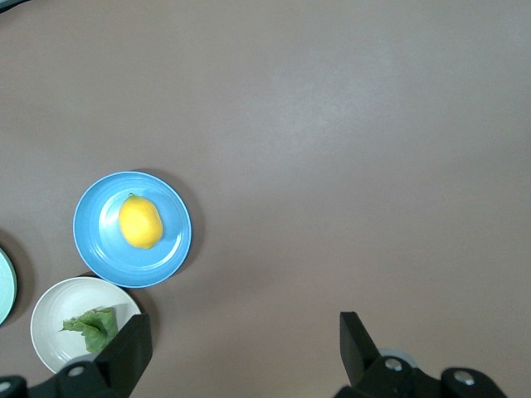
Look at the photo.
| tool tip to the lemon at (138, 219) | 38.2cm. |
